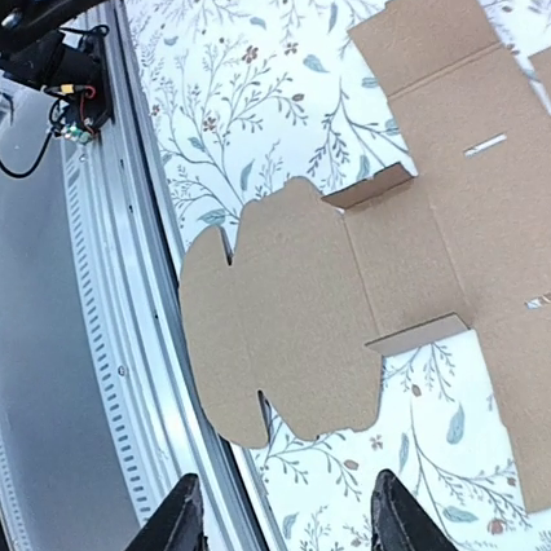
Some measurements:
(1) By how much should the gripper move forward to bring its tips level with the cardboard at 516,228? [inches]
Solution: 6.6 in
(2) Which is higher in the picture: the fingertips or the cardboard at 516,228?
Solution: the cardboard at 516,228
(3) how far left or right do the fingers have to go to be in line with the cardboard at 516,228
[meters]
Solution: 0.144 m to the right
